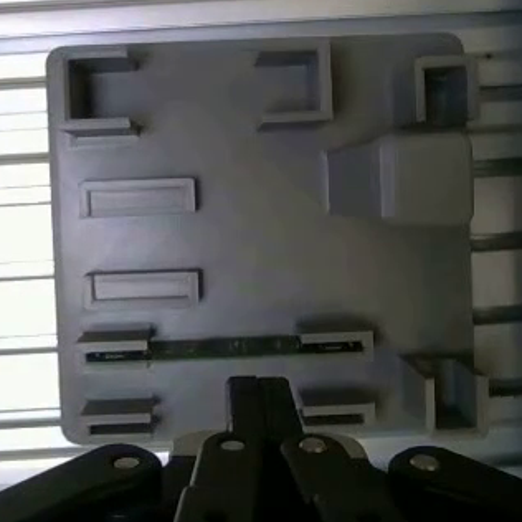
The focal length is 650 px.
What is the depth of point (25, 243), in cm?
34.6
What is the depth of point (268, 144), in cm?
33.6
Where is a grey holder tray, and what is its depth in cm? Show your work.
Location: (263, 202)
Endpoints: (54, 246), (469, 232)
Size in pixels = √((469 − 54)² + (246 − 232)²) = 415 px
Actual size ≈ 21.7 cm
Depth = focal length × actual size ÷ size in pixels = 650 × 21.7 ÷ 415 = 34.0 cm
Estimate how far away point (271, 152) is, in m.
0.336
